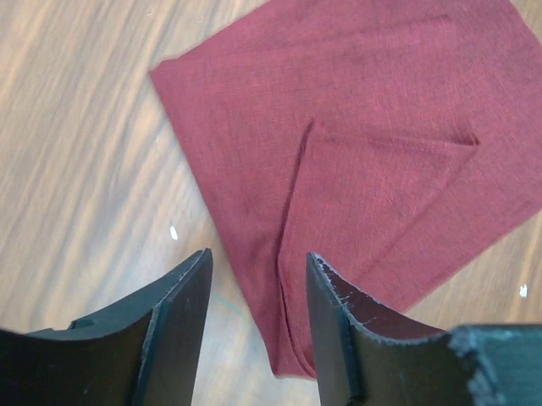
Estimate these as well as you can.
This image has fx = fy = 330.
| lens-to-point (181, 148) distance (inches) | 9.4 |
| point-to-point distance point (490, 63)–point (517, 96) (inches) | 1.3 |
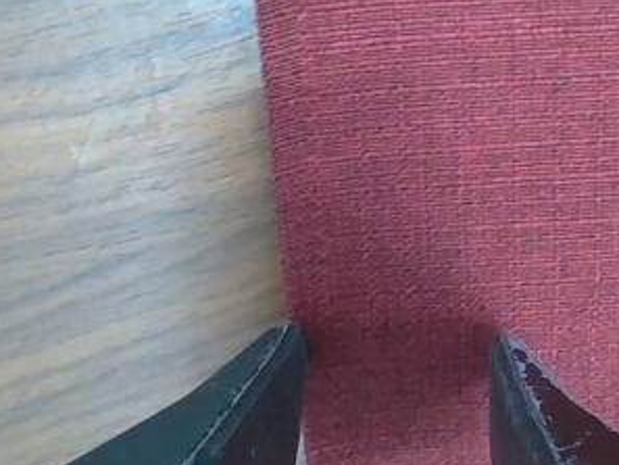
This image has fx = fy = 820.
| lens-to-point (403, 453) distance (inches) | 6.5 |
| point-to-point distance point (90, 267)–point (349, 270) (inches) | 1.9 |
